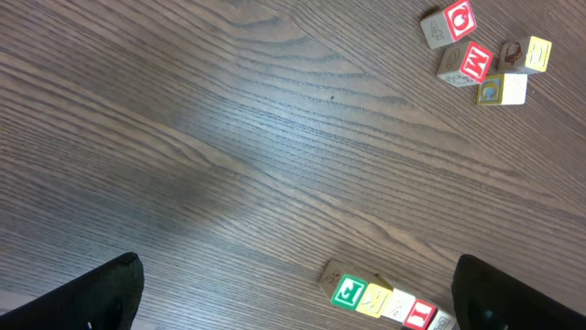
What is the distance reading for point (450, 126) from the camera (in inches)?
12.42

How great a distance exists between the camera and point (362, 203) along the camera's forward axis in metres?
0.30

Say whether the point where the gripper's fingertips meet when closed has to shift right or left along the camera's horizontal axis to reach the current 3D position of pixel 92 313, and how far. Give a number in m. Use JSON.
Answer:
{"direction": "left", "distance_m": 0.048}

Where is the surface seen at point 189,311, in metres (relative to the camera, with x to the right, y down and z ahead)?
(-0.093, 0.128, 0.262)

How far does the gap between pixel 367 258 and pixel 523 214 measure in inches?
8.68

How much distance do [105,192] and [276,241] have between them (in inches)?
5.79

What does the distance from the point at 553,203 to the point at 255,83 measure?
16.06 inches

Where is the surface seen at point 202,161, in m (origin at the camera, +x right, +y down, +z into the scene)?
(-0.076, -0.004, 0.247)

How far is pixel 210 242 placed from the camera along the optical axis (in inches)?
10.16

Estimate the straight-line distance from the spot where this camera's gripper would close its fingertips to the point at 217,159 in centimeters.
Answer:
17.2

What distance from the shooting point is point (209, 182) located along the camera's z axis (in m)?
0.25

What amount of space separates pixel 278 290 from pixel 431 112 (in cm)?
23.5

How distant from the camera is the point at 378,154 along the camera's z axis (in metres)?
0.29

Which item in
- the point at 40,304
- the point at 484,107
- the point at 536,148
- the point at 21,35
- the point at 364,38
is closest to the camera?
the point at 40,304

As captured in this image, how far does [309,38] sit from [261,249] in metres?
0.19

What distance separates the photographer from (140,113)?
22.8 centimetres

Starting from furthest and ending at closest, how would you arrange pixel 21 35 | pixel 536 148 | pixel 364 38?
1. pixel 536 148
2. pixel 364 38
3. pixel 21 35

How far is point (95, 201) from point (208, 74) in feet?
0.43

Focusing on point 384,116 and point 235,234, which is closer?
point 235,234

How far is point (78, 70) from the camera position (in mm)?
212

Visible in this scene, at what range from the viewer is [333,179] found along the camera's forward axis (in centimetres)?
28.4

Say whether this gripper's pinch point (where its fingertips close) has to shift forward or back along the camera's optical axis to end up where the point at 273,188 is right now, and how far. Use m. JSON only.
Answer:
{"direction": "forward", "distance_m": 0.172}

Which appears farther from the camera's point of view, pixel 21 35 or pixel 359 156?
pixel 359 156

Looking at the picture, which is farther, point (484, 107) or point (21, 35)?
point (484, 107)

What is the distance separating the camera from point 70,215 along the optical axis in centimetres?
22.4

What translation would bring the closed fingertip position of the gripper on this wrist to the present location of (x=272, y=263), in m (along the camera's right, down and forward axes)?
(-0.020, 0.057, 0.183)

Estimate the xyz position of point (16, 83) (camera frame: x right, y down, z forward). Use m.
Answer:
(-0.191, -0.057, 0.203)
